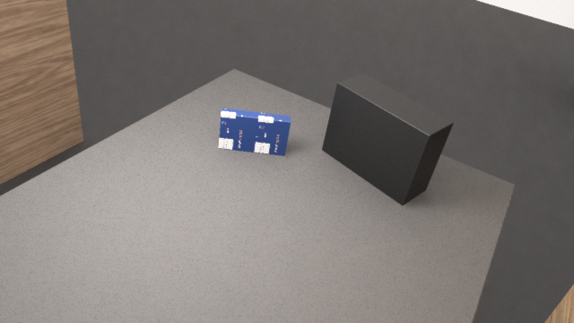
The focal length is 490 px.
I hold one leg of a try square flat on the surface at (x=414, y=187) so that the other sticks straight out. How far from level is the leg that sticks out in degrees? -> 0
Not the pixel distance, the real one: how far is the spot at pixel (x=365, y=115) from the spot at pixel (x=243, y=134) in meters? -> 0.260
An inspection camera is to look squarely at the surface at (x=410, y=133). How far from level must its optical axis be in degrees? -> 0
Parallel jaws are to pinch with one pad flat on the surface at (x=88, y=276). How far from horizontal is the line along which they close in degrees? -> 90
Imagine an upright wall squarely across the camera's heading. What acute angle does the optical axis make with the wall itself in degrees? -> 54
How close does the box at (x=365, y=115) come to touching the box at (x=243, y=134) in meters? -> 0.087
